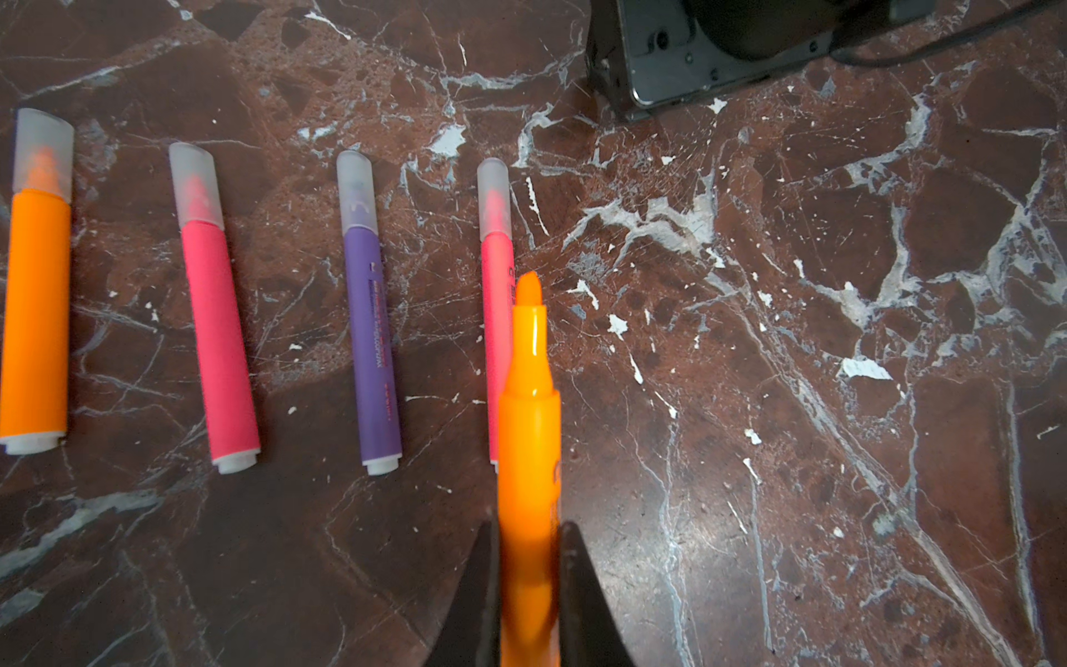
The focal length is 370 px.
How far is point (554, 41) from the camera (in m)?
0.215
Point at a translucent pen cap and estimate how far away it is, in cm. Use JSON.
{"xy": [194, 179], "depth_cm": 16.4}
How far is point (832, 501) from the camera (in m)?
0.178
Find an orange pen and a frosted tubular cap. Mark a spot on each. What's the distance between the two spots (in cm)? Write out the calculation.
Orange pen: at (528, 482), depth ≈ 7.3 cm
Frosted tubular cap: at (353, 165), depth ≈ 17.3 cm
Offset in the image plane ≈ 12.9 cm
Depth offset = 17.3 - 7.3 = 10.0 cm
Distance = sqrt(offset in the image plane^2 + depth offset^2) = sqrt(12.9^2 + 10.0^2) = 16.3 cm
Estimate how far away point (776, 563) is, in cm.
16.9
